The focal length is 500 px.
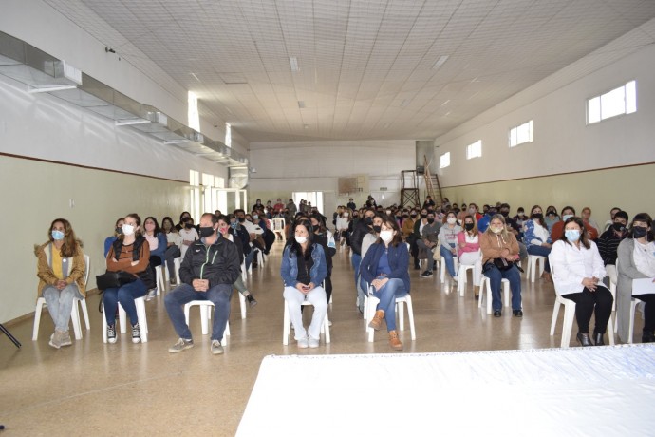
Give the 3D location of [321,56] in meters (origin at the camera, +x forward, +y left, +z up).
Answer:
(9.98, 0.12, 3.24)

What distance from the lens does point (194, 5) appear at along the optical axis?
725cm

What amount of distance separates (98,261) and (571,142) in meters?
10.2

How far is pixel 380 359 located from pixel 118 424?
1.70 metres

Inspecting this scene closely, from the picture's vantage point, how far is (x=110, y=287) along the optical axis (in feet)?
16.6

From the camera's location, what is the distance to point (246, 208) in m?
22.3

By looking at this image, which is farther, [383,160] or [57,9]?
[383,160]

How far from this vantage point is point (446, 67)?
11031mm

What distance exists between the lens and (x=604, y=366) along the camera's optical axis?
294 cm

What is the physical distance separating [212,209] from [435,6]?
11.6 metres

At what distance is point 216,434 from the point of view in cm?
297

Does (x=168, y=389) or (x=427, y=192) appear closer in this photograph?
(x=168, y=389)

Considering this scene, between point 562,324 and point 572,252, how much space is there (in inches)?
45.0

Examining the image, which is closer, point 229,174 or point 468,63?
point 468,63

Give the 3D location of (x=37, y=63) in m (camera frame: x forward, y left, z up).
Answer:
(5.39, 3.14, 1.68)

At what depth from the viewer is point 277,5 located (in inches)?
288

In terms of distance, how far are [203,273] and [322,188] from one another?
19454 mm

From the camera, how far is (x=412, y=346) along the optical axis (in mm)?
4742

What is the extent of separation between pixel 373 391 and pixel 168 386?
1.82m

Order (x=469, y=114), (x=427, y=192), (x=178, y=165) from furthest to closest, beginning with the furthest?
(x=427, y=192)
(x=469, y=114)
(x=178, y=165)

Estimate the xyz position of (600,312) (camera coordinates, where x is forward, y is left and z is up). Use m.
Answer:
(4.50, -2.47, -0.84)

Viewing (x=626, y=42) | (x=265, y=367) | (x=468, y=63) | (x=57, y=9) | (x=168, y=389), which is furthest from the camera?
(x=468, y=63)

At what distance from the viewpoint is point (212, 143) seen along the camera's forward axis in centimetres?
1366
